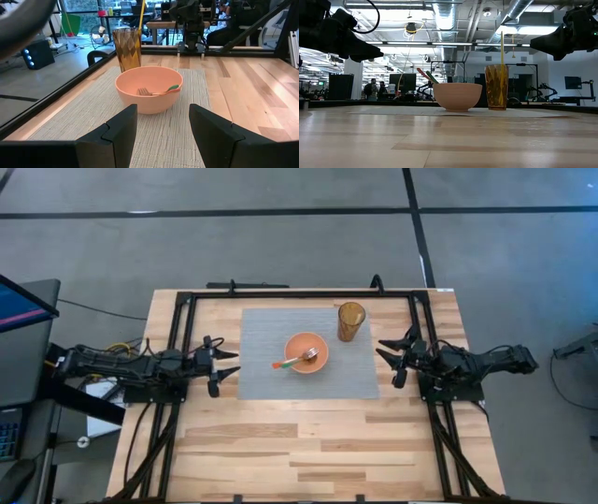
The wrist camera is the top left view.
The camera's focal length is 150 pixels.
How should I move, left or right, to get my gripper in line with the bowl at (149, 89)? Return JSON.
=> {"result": "left"}
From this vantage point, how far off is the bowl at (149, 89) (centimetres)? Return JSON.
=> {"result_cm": 39.7}
